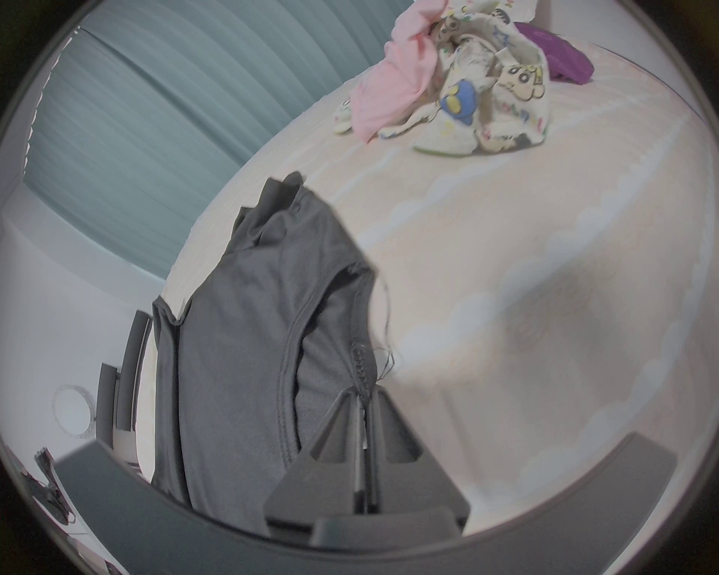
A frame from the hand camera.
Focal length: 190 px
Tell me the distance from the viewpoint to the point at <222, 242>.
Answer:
Roughly 334 millimeters.
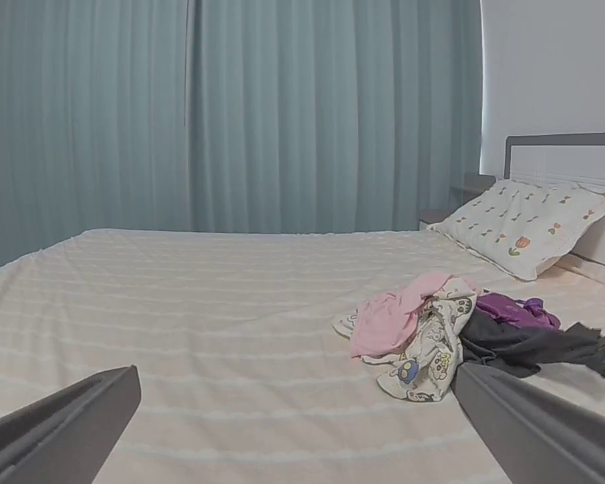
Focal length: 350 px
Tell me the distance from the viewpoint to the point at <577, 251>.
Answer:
Roughly 1044 millimeters.
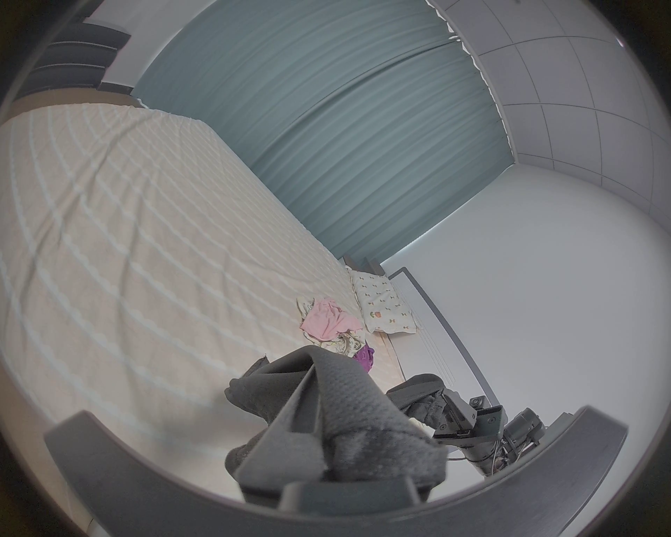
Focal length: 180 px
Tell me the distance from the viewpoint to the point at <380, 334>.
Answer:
Roughly 1262 millimeters.
